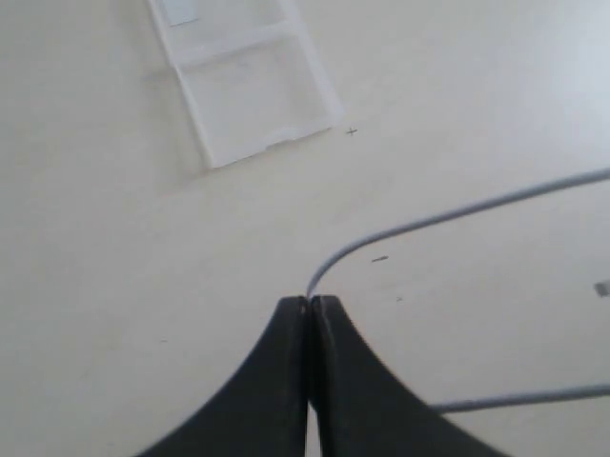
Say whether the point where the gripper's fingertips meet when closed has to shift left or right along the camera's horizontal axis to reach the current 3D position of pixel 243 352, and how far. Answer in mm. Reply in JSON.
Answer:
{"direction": "left", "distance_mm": 43}

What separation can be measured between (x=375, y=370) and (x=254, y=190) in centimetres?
28.3

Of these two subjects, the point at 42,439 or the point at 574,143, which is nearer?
the point at 42,439

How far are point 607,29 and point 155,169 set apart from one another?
1.402 ft

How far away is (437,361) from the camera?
0.339 meters

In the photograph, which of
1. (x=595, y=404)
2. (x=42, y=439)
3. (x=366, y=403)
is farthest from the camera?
(x=595, y=404)

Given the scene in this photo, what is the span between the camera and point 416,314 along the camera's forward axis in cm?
34.7

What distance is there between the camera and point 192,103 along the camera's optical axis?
0.371m

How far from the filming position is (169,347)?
1.047ft

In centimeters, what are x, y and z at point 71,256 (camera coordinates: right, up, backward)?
(-16.1, -3.4, -32.8)

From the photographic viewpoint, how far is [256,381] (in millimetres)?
79

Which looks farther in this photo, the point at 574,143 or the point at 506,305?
the point at 574,143

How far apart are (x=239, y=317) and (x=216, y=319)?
16 mm

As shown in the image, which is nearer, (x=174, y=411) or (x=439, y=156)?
(x=174, y=411)

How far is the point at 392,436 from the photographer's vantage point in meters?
0.062

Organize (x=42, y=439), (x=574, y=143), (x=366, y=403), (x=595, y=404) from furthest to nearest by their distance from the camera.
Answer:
(x=574, y=143)
(x=595, y=404)
(x=42, y=439)
(x=366, y=403)

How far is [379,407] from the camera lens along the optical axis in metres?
0.070

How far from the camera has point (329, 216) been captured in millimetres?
359

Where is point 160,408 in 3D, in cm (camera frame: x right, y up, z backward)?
(-9.3, -13.2, -30.8)

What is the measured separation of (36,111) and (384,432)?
37.4cm

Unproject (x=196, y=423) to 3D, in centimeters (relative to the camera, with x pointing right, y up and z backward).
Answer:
(-1.5, -3.1, -6.7)

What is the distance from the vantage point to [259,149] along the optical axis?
0.367 meters

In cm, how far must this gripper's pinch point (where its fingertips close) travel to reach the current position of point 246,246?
22.9

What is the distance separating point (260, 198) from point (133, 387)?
15.4 centimetres

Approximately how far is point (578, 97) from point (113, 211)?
1.308 feet

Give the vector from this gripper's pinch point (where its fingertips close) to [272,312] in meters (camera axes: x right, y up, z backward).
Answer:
(-0.024, -0.044, -0.214)

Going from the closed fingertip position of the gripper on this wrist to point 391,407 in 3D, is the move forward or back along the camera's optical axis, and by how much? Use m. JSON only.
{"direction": "back", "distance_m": 0.049}
